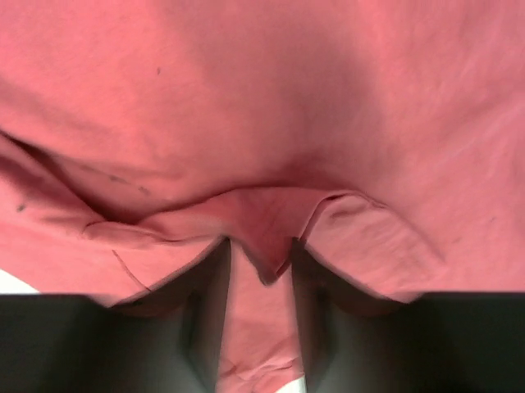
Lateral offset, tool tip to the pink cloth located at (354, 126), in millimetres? It comes to 46 mm to the right.
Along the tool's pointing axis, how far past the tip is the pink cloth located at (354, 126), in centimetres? Roughly 4.6 cm ahead of the tips.
